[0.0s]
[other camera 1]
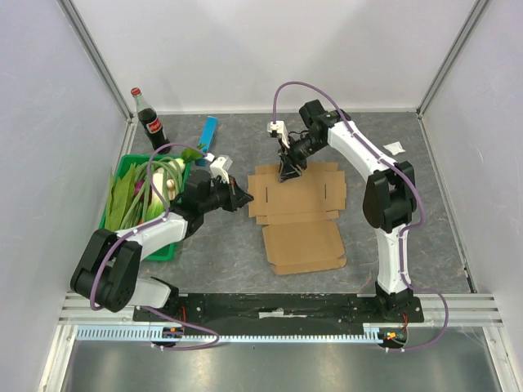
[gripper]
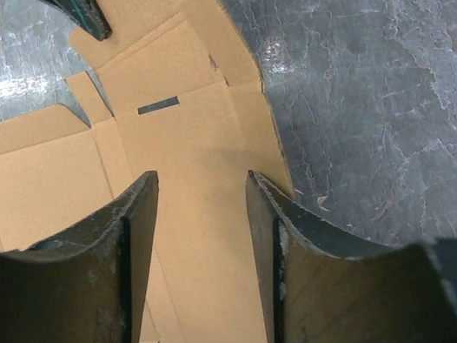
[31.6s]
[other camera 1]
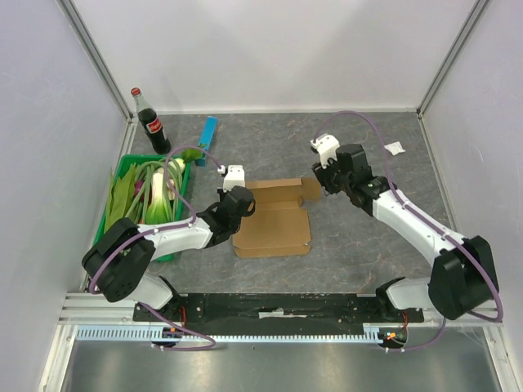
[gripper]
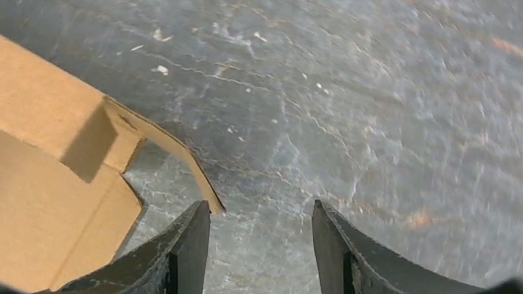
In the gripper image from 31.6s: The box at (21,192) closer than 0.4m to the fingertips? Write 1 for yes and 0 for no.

1

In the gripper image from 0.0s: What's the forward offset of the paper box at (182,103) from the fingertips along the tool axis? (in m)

approx. 0.046m

